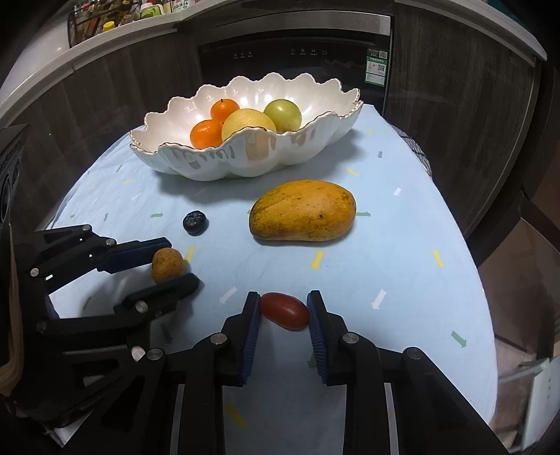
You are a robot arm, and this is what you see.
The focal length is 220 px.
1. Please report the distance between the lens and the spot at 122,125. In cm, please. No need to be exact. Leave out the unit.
44
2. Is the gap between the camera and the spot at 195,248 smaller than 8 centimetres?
No
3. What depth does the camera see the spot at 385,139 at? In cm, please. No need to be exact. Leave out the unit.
25
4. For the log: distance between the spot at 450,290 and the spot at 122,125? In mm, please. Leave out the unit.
788
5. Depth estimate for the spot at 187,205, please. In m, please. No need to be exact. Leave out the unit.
0.19
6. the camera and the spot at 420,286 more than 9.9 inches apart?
No
